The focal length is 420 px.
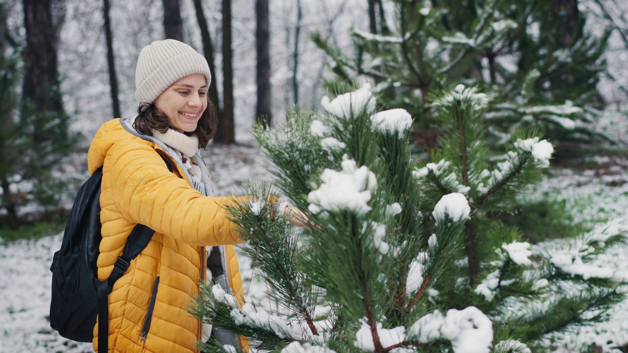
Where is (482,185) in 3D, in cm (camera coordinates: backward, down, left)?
(-171, 4, -69)

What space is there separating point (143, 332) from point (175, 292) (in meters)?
0.17

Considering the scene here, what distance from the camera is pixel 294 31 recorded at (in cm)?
2739

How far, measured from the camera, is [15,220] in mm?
7418

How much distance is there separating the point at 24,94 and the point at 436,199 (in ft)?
44.4

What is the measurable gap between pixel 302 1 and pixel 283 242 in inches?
1123

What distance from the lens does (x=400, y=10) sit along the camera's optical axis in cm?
386

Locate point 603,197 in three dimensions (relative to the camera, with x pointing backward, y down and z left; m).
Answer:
(-6.36, 0.32, -4.42)

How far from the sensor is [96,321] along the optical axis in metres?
1.52

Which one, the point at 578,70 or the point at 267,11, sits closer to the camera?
the point at 578,70

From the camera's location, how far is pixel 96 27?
15.4 meters

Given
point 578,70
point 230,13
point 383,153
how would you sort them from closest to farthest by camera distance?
point 383,153, point 578,70, point 230,13

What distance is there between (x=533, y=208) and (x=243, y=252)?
19.0ft

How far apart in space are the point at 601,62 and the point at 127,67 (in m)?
20.4

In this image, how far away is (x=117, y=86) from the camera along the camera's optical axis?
37.7ft

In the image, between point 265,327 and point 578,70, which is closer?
point 265,327

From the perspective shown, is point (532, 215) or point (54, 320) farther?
point (532, 215)

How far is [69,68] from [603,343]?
82.2 ft

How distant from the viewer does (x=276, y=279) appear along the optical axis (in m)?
1.15

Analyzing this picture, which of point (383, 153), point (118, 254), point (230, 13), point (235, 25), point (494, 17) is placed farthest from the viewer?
point (235, 25)

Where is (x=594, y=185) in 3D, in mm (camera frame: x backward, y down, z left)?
(-7160, 147, -4815)

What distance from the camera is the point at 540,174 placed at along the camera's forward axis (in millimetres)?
1594

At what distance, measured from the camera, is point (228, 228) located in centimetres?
117
